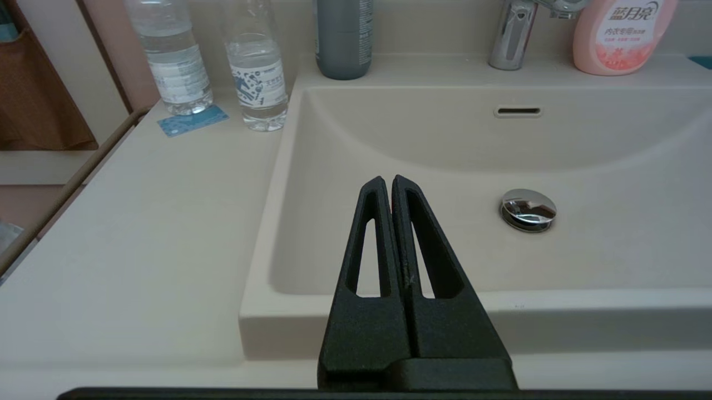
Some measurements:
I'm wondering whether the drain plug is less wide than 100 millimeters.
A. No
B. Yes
B.
